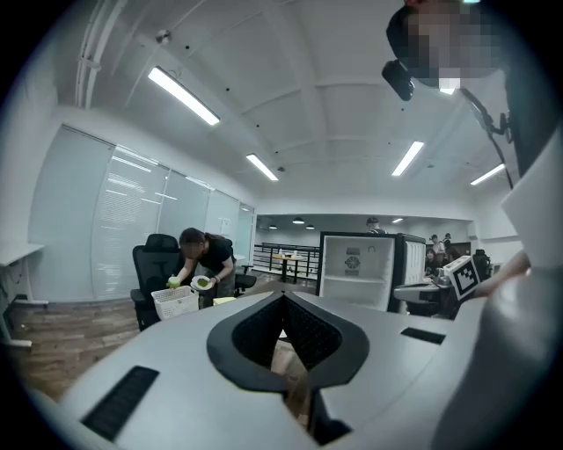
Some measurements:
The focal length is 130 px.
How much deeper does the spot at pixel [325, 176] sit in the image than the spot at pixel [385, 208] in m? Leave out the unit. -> 0.75
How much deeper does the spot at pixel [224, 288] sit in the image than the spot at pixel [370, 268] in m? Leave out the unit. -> 0.52
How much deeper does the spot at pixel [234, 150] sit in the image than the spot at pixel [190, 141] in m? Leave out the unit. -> 1.01
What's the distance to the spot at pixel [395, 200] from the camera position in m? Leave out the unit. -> 3.21
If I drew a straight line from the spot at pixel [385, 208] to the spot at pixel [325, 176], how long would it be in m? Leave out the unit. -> 2.14
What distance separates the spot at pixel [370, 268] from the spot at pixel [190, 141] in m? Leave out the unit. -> 3.74
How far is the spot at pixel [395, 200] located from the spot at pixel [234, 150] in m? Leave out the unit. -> 4.92
